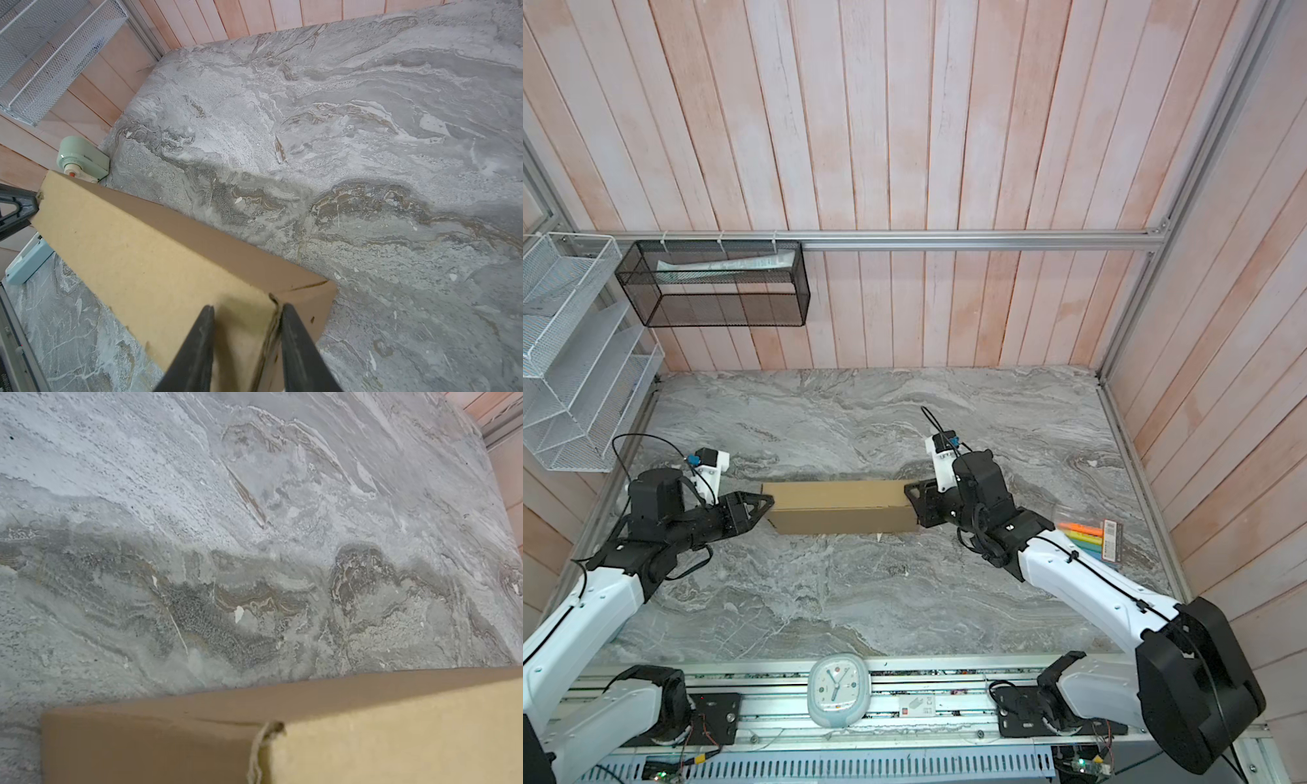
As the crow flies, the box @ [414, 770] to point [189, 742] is 5.9 cm.
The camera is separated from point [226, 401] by 37.5 cm.
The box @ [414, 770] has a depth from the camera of 10.8 cm.
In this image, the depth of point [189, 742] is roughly 9.7 cm.
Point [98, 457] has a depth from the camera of 27.9 cm.
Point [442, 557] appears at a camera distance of 53.4 cm.
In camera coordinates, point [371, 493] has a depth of 47.6 cm.
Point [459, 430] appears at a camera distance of 72.9 cm.
